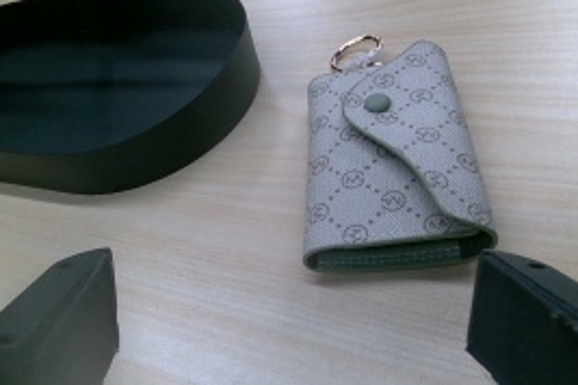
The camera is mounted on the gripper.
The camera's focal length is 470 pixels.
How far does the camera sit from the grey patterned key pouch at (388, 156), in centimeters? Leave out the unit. 17.7
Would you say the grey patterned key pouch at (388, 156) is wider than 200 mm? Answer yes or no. no
